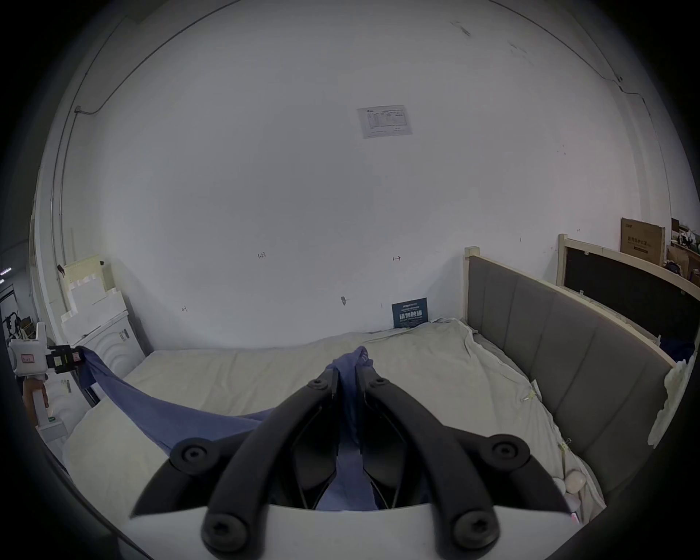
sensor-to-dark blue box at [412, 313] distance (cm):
99.8
